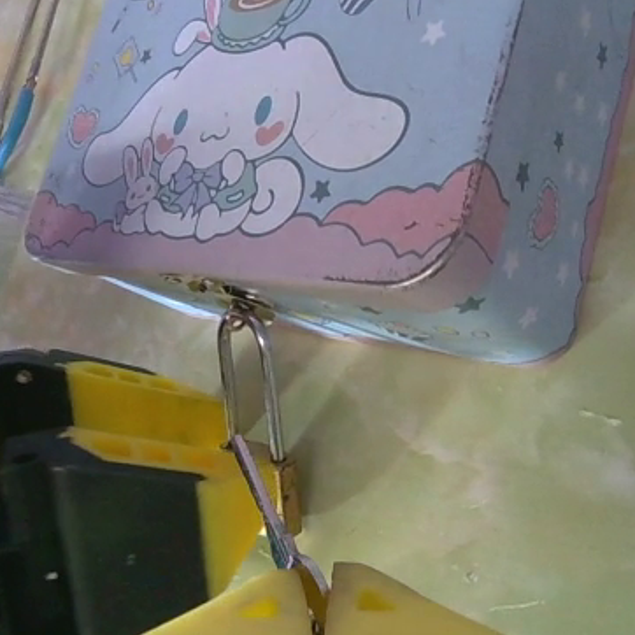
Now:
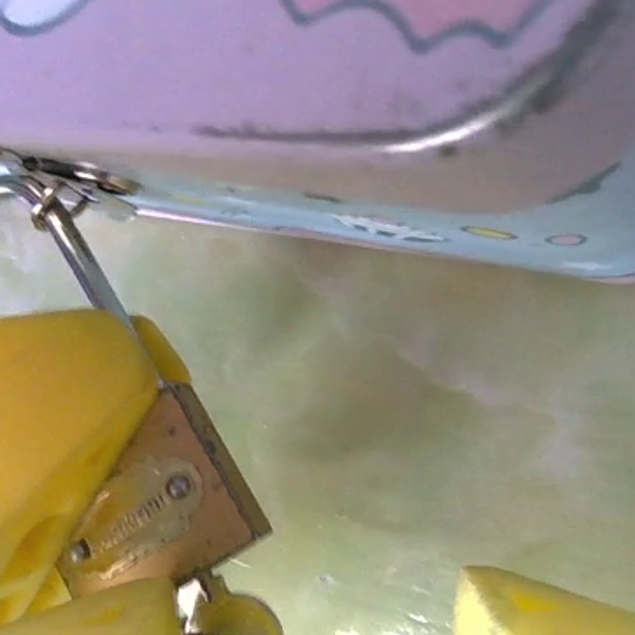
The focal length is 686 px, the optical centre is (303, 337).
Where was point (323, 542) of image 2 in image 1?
[342, 549]
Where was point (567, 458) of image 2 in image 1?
[484, 492]
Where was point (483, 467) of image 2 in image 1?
[438, 498]
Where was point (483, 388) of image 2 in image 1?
[441, 452]
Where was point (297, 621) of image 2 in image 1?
hidden
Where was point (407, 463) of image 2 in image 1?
[396, 498]
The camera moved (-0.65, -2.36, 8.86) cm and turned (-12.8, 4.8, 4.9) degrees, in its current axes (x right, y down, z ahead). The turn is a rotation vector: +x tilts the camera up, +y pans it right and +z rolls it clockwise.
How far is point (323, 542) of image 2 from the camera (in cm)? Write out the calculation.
Same point in image 1: (342, 549)
Lens distortion: small
Without the rotation = (342, 549) rotated by (12.8, -4.8, -4.9) degrees = (295, 388)
Parallax in y = 388 - 542 = -154 px
Pixels from centre = 388 - 337 = 51 px
Depth = (focal length · move down - pixels from centre · move ahead) / parallax = (686 · (-2.36) - 51 · 8.86) / (-154) = (-1618.96 - 451.86) / (-154) = -2070.82 / (-154) = 13.4 cm
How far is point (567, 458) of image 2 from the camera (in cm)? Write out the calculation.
Same point in image 1: (484, 492)
Lens distortion: small
Without the rotation = (484, 492) rotated by (12.8, -4.8, -4.9) degrees = (426, 322)
Parallax in x = 426 - 567 = -141 px
Pixels from centre = 426 - 303 = 123 px
Depth = (focal length · move right - pixels from centre · move ahead) / parallax = (686 · (-0.65) - 123 · 8.86) / (-141) = (-445.9 - 1089.78) / (-141) = -1535.68 / (-141) = 10.9 cm
